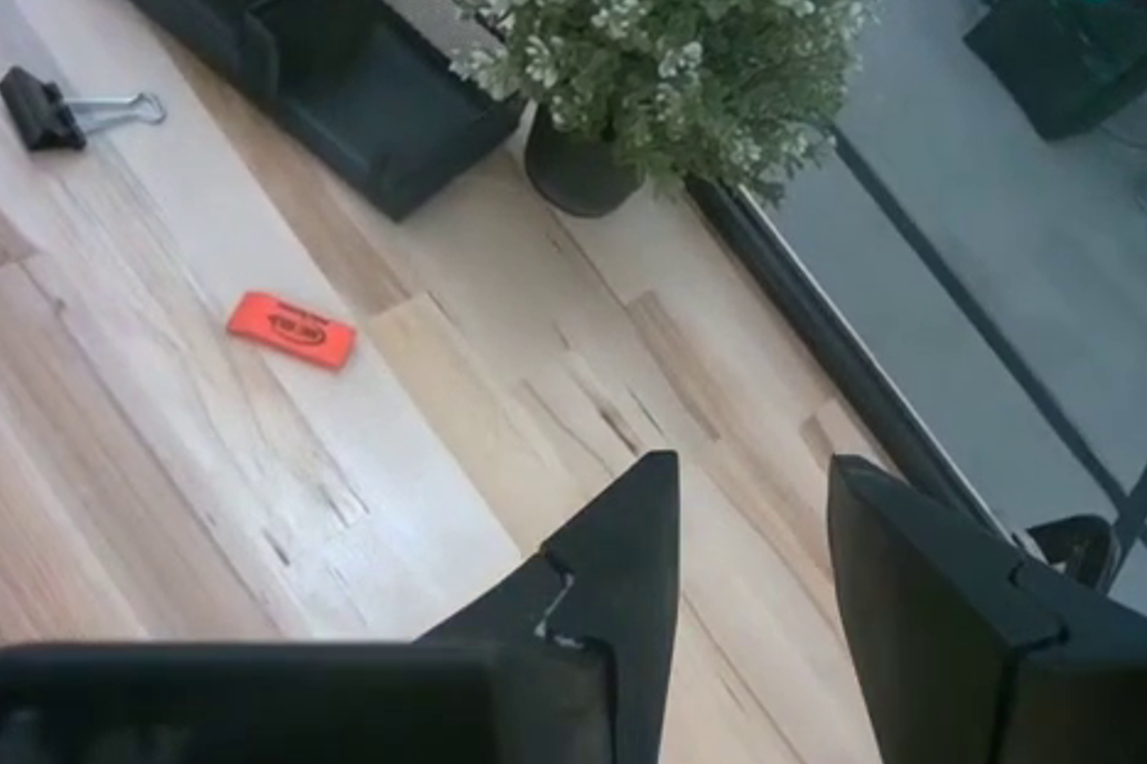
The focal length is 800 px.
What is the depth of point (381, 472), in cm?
35.2
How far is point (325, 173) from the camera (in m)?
0.399
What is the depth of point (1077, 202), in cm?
255.0
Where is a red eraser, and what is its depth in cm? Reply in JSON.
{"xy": [291, 327], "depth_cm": 35.3}
